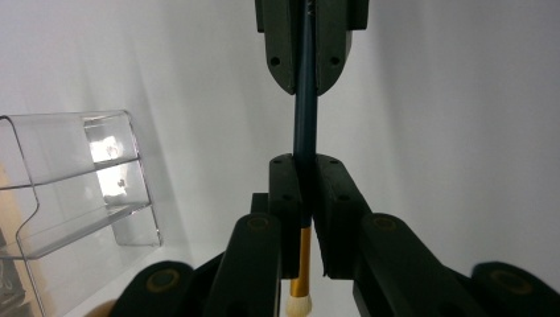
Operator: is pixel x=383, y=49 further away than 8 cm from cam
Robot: Yes.
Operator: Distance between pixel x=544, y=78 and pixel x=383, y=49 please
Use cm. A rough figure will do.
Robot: 8 cm
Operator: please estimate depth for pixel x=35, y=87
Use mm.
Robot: Roughly 275 mm from the viewpoint.
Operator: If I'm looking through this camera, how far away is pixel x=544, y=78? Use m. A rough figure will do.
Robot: 0.15 m or so.
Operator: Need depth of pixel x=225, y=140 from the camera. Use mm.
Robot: 222 mm.
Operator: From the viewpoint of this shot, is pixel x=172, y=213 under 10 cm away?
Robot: No.
